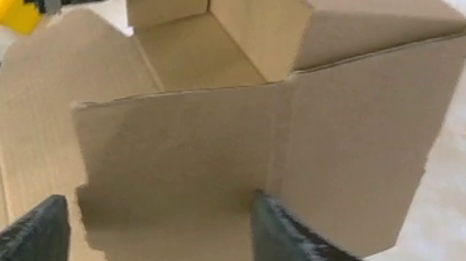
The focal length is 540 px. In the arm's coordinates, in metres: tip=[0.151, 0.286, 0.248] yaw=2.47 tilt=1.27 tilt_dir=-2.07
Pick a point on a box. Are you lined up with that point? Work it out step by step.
Box: pixel (157, 125)
Going straight down, the gripper lands at: (160, 205)
Offset right in the image: about 0.013 m
Offset up in the image: about 0.013 m
Image right, in the arm's axes = (cos(yaw), sin(yaw)) = (cos(2.47), sin(2.47)) = (-0.783, 0.622)
Image up, in the arm's axes = (-sin(yaw), cos(yaw)) = (-0.622, -0.783)
Move = offset right * image right + offset up * image up = 0.013 * (-0.783, 0.622) + 0.013 * (-0.622, -0.783) = (-0.018, -0.002) m
Target = tip + move = (0.151, 0.286) + (-0.018, -0.002) = (0.133, 0.284) m
Distance to move = sqrt((-0.018)^2 + (-0.002)^2) = 0.018 m
Lined up (within 0.02 m)? 0.018 < 0.02, so yes
